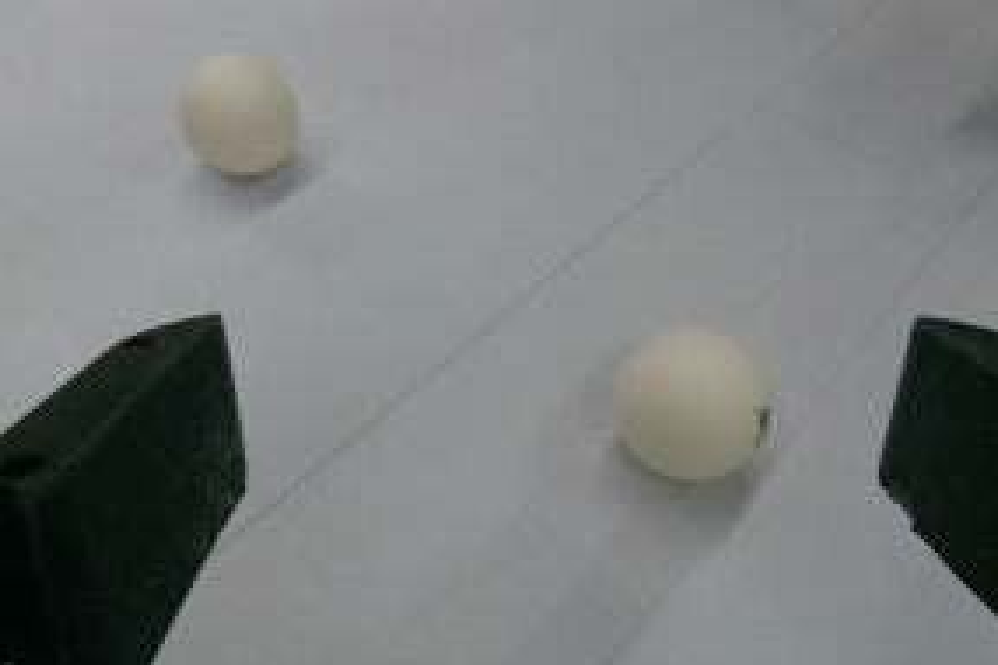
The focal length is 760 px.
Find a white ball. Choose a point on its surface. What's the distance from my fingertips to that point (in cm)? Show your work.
Where the fingertips would meet: pixel (547, 387), depth ≈ 10.8 cm
White ball: pixel (691, 379), depth ≈ 18.6 cm
Forward = object depth − fingertip depth = 18.6 − 10.8 = 7.8 cm
Right of the fingertips ≈ 3.9 cm
Down from the fingertips ≈ -0.5 cm
Distance = √(forward² + right² + down²) = √(7.8² + 3.9² + (-0.5)²) = 8.7 cm
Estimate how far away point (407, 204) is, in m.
0.274
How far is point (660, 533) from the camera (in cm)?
20.1
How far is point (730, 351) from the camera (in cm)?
19.1
